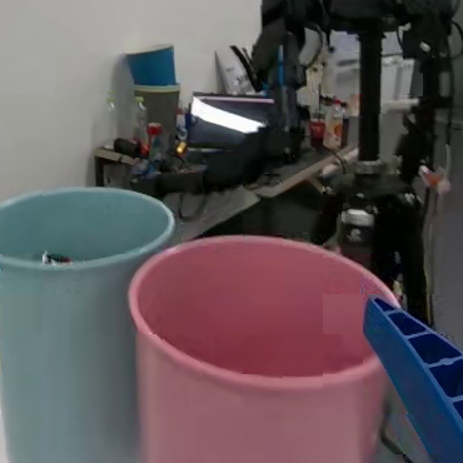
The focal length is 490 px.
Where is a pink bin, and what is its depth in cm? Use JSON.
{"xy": [250, 399], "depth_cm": 23.2}
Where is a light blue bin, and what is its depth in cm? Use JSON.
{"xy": [70, 349], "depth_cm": 35.7}
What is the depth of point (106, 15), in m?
1.891
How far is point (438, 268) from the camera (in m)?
2.602
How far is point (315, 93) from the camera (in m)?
2.760
